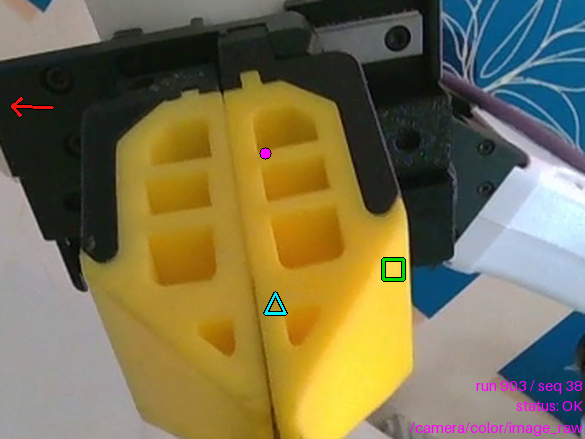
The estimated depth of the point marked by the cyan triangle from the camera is 90 mm.
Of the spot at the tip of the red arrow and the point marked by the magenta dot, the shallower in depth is the point marked by the magenta dot.
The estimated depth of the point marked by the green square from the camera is 97 mm.
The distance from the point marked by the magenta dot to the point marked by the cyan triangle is 28 mm.
